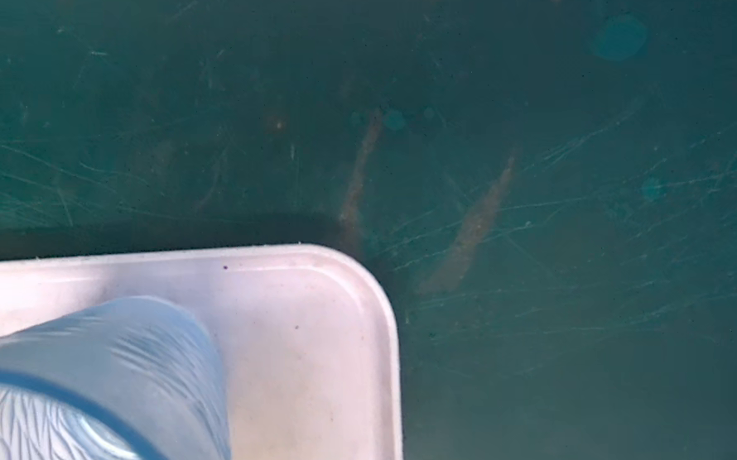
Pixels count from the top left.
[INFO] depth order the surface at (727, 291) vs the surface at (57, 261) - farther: the surface at (727, 291)
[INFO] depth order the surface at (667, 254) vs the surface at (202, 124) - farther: the surface at (667, 254)
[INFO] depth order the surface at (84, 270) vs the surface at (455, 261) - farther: the surface at (455, 261)
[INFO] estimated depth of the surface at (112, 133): 0.202 metres
